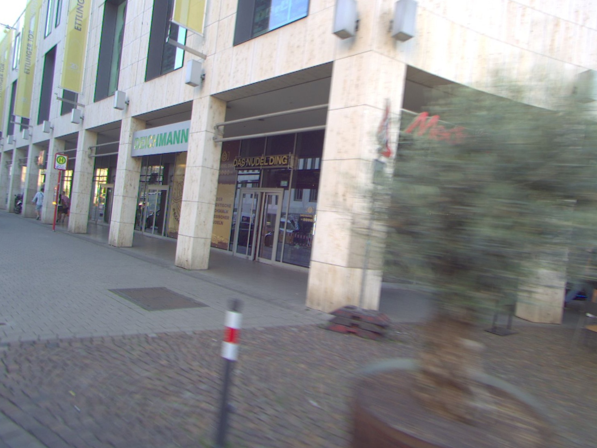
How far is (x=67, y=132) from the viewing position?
19377mm

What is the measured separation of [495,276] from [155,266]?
402 inches

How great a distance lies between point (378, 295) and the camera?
677cm

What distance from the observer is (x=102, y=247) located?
546 inches

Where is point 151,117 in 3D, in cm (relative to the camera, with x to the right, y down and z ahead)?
(-472, -329, 1338)

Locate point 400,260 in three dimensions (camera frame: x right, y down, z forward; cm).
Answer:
(47, 16, 182)

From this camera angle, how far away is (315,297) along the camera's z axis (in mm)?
6959

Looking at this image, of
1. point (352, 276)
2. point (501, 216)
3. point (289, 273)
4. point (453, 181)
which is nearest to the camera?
point (501, 216)

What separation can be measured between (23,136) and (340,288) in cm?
2545

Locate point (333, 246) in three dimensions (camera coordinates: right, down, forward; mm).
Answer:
(606, 371, 6767)

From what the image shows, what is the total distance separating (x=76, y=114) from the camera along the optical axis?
1751 centimetres

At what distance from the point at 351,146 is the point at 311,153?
358 inches

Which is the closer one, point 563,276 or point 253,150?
point 563,276

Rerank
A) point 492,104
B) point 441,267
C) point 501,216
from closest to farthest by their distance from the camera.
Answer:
point 492,104
point 501,216
point 441,267

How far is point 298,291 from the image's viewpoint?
866 centimetres

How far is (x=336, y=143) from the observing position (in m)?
6.90

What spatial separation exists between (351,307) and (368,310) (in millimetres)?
369

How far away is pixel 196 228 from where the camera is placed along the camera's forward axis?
1022 cm

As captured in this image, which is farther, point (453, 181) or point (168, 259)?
point (168, 259)

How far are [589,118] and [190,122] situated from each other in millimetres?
10477

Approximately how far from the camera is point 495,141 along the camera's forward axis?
1521mm

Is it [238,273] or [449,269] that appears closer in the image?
[449,269]

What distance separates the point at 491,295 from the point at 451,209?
15.1 inches
